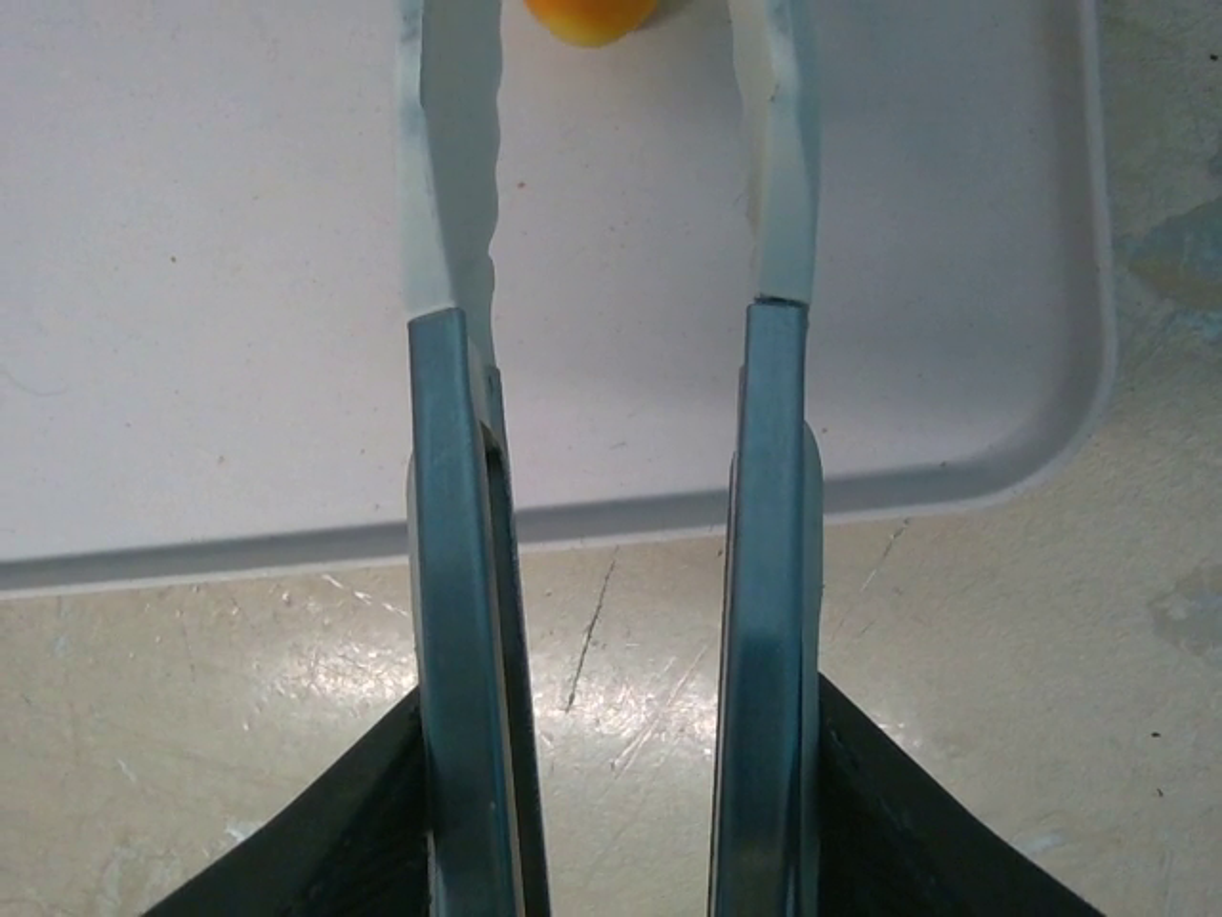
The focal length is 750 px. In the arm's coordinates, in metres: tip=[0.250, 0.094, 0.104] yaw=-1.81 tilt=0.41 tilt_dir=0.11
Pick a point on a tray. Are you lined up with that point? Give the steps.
Tray: pixel (205, 419)
Where the gripper would land: (681, 546)
Error right in the picture ≈ -0.135 m
Error up in the picture ≈ 0.033 m
Picture right, in the arm's axes = (cos(yaw), sin(yaw)) = (cos(-1.81), sin(-1.81)) = (-0.237, -0.972)
Picture up, in the arm's axes = (-sin(yaw), cos(yaw)) = (0.972, -0.237)
Move = error right × picture right + error up × picture up = -0.135 × (-0.237, -0.972) + 0.033 × (0.972, -0.237) = (0.064, 0.123) m
Goal = tip + move = (0.250, 0.094) + (0.064, 0.123) = (0.314, 0.217) m
Length of the move = √(0.064² + 0.123²) = 0.139 m
Lined up (within 0.02 m)? 0.139 ≥ 0.02, so no
